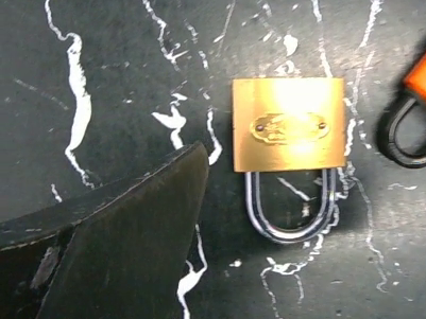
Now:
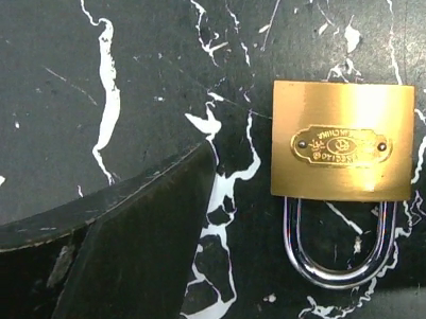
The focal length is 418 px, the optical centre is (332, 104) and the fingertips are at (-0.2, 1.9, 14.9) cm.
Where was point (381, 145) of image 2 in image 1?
[321, 124]
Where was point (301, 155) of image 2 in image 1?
[259, 137]
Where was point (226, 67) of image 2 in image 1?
[187, 71]
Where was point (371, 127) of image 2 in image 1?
[312, 111]
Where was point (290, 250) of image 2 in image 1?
[253, 217]
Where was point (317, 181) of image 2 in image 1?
[273, 156]
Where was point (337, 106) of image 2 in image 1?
[284, 96]
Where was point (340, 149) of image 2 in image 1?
[289, 130]
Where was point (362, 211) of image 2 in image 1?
[307, 182]
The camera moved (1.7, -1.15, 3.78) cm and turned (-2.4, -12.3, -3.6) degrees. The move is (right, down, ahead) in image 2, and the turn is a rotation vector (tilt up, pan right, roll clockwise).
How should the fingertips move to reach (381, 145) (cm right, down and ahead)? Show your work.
In image 1: (321, 124)
Lens distortion: small
Without the rotation = (321, 124) rotated by (2.4, 12.3, 3.6) degrees = (411, 109)
Shift in y = 109 - 145 = -36 px
Pixels from centre = 109 - 104 = 5 px
Depth = (focal length * move down - pixels from centre * move ahead) / shift = (418 * (-1.15) - 5 * 3.78) / (-36) = (-480.7 - 18.9) / (-36) = -499.6 / (-36) = 13.9 cm
Right of the camera = (x - centre x) * depth / focal length = (381 - 332) * 13.9 / 418 = 1.6 cm
Down from the camera = (y - centre y) * depth / focal length = (145 - 104) * 13.9 / 418 = 1.4 cm
Offset = (right, down, depth) - fingertips = (1.6, 1.4, 13.9) - (-0.2, 1.9, 14.9) = (1.8, -0.5, -1.0) cm
Between the fingers? maybe
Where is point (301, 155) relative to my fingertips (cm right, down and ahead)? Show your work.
In image 1: (259, 137)
Lens distortion: small
Without the rotation = (259, 137) rotated by (2.4, 12.3, 3.6) degrees = (348, 117)
Shift in x = 348 - 301 = 47 px
Pixels from centre = 348 - 332 = 16 px
Depth = (focal length * move right - pixels from centre * move ahead) / shift = (418 * 1.7 - 16 * 3.78) / 47 = (710.6 - 60.48) / 47 = 650.12 / 47 = 13.8 cm
Right of the camera = (x - centre x) * depth / focal length = (301 - 332) * 13.8 / 418 = -1.0 cm
Down from the camera = (y - centre y) * depth / focal length = (155 - 104) * 13.8 / 418 = 1.7 cm
Offset = (right, down, depth) - fingertips = (-1.0, 1.7, 13.8) - (-0.2, 1.9, 14.9) = (-0.8, -0.2, -1.1) cm
Between the fingers? maybe
